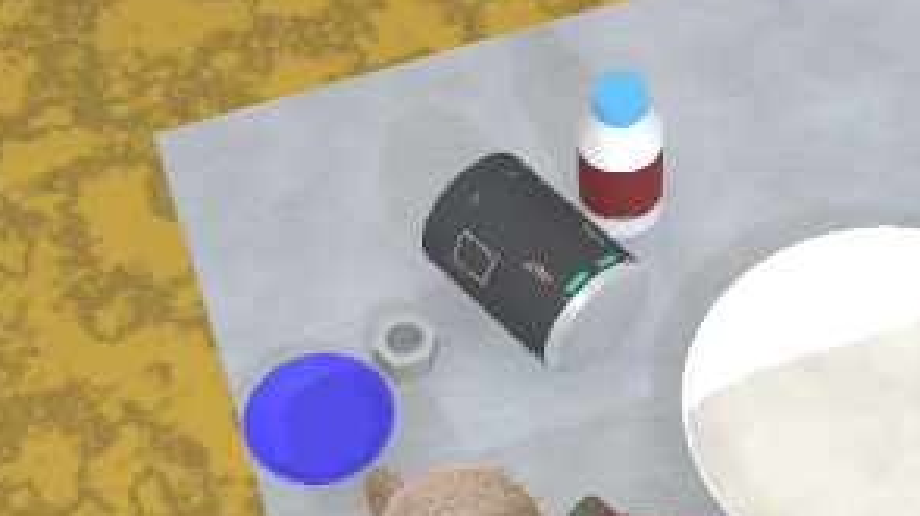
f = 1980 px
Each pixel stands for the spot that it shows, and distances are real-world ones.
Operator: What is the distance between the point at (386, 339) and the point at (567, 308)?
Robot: around 11.4 cm
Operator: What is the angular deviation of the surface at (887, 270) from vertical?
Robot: around 61°
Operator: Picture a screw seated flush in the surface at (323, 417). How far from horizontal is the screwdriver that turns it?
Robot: around 90°
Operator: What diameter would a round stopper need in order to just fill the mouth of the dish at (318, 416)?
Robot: around 7.6 cm
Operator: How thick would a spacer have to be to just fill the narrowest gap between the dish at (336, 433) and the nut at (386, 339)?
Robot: around 0.8 cm
